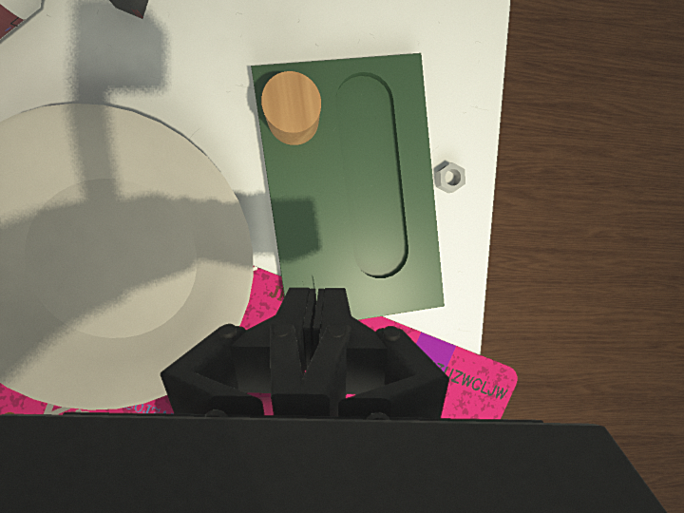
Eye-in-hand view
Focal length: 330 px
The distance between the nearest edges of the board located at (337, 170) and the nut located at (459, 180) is 0.8 centimeters.
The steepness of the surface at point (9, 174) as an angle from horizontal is 29°.
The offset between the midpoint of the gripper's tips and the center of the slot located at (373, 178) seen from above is 7.7 centimeters.
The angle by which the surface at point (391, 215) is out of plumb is 90°.
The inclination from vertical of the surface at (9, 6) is 3°.
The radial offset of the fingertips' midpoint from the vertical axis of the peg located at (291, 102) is 10.2 centimeters.
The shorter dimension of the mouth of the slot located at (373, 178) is 4.1 centimeters.
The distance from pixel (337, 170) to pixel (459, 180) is 9.4 centimeters.
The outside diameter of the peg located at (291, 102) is 3.5 centimeters.
